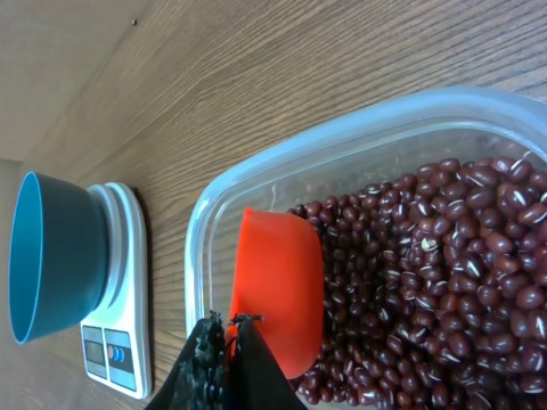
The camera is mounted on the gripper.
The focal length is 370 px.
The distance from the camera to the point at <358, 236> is 6.8 in.
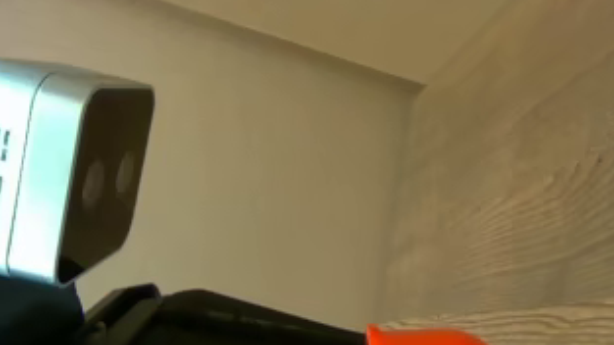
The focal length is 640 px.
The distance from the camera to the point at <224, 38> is 39.8 in.
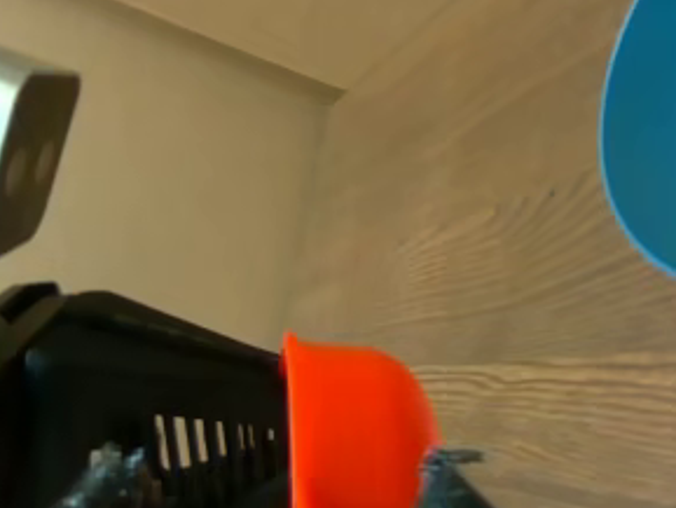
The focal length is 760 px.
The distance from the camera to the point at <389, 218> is 30.0 in.
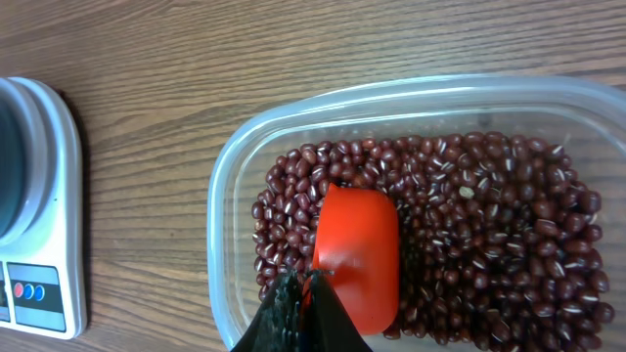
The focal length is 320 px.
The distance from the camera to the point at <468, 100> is 4.0 in.
